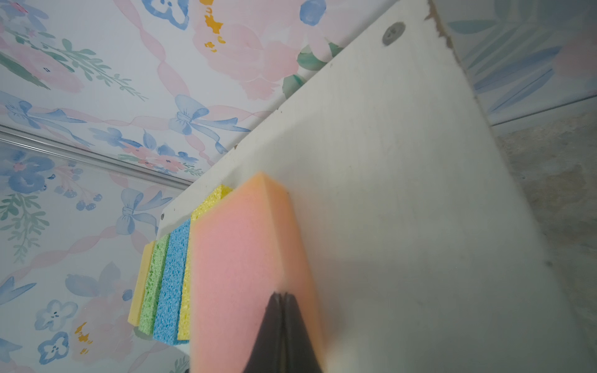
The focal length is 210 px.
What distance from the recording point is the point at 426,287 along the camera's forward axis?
7.9cm

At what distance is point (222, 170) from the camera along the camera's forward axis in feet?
0.843

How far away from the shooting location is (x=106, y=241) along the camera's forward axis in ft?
2.107

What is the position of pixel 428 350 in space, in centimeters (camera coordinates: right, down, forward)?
(5.2, 5.4, 7.4)

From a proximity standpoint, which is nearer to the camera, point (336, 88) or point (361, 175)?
point (361, 175)

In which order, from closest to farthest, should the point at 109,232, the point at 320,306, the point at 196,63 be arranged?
1. the point at 320,306
2. the point at 196,63
3. the point at 109,232

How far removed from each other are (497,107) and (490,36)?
5.52 inches

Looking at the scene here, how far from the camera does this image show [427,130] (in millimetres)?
92

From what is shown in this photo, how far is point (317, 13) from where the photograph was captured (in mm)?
235

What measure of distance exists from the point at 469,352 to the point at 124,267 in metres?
0.834

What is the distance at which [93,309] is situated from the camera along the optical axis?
59.3cm

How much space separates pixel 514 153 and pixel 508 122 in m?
0.051

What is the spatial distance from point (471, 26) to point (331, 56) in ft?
0.494

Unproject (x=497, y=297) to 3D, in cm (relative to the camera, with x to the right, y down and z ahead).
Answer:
(6.8, 3.3, 6.6)

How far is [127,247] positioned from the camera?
26.55 inches

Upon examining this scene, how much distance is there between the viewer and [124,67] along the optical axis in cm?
33.7

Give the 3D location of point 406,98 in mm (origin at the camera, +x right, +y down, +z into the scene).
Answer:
(61, -41, 103)

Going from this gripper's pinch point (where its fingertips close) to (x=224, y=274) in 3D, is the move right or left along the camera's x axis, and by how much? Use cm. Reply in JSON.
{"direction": "left", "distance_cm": 3.5}

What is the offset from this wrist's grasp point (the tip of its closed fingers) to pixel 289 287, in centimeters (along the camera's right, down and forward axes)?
(0.4, -0.5, 0.6)

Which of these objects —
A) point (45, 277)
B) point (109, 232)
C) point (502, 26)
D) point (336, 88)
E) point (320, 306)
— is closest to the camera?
point (320, 306)

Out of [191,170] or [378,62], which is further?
[191,170]

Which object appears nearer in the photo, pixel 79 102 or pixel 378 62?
pixel 378 62

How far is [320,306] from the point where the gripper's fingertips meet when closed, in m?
0.027

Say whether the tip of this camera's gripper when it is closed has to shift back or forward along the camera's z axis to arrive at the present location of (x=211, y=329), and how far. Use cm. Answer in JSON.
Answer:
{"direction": "forward", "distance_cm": 2.9}

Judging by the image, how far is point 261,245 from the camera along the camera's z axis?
0.378 ft

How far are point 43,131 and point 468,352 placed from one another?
85.0 cm

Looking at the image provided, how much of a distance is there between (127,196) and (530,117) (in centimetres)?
98.0
